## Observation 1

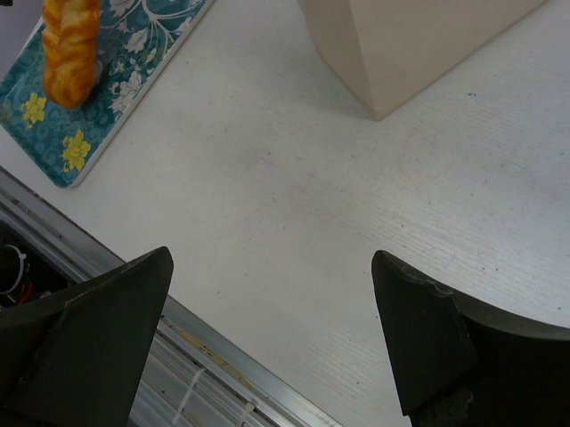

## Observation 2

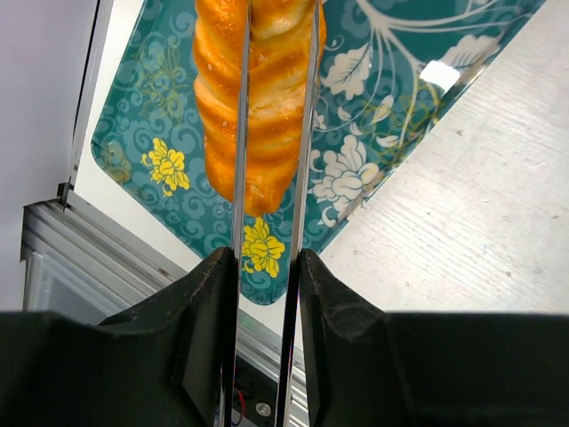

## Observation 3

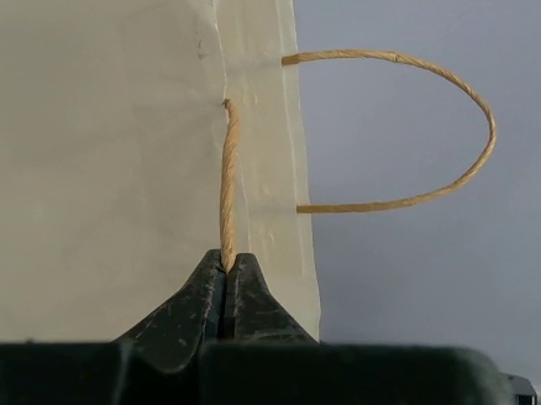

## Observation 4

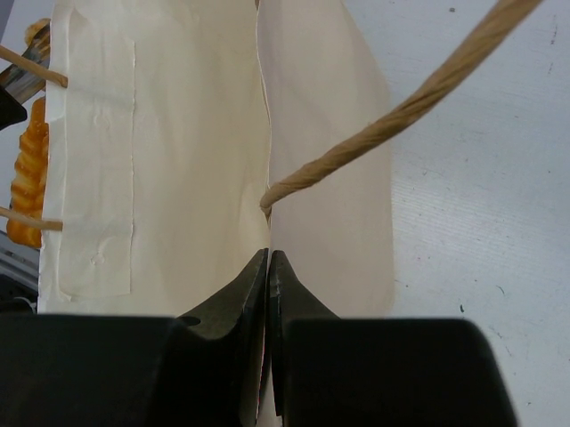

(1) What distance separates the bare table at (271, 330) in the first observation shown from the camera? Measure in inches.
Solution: 14.2 inches.
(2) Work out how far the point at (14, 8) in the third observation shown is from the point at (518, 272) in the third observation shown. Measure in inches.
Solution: 30.8 inches.
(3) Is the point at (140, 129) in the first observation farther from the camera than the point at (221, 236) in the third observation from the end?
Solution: Yes.
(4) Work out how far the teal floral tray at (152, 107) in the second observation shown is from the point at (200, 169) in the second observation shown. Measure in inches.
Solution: 3.2 inches.
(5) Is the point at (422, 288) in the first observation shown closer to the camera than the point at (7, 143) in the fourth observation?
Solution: Yes.
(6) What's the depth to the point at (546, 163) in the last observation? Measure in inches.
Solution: 14.7 inches.
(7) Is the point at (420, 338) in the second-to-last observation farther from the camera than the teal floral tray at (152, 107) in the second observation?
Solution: Yes.
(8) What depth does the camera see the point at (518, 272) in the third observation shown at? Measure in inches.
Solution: 30.9 inches.
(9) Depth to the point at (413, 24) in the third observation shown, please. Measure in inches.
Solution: 27.2 inches.
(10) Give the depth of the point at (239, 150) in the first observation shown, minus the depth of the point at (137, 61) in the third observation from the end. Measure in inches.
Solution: 2.6 inches.
